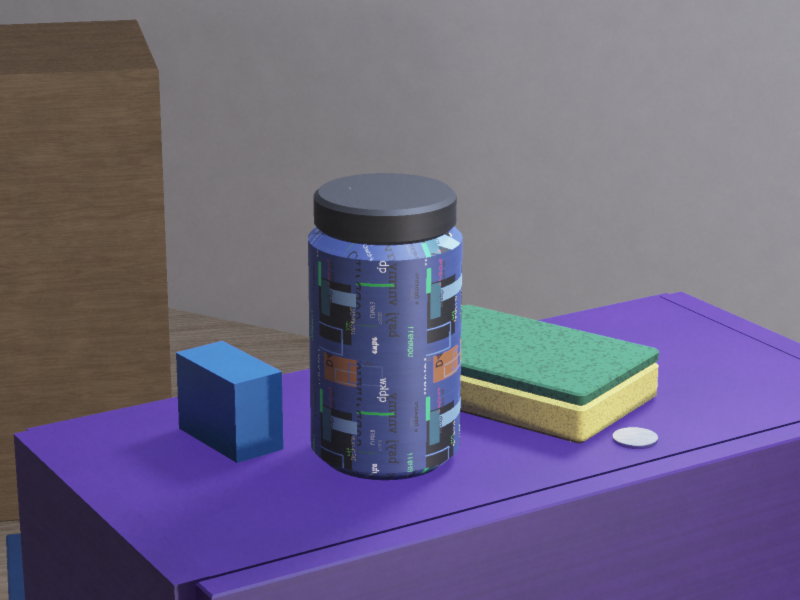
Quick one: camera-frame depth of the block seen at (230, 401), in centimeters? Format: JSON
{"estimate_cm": 82.7}
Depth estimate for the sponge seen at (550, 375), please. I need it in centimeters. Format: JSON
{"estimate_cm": 86.5}
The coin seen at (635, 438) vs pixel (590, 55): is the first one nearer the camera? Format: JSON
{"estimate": true}
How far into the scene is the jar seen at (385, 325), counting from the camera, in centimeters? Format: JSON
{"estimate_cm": 78.8}
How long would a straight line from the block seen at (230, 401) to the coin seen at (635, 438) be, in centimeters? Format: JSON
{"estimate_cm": 17.9}
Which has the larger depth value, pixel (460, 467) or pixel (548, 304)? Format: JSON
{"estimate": "pixel (548, 304)"}
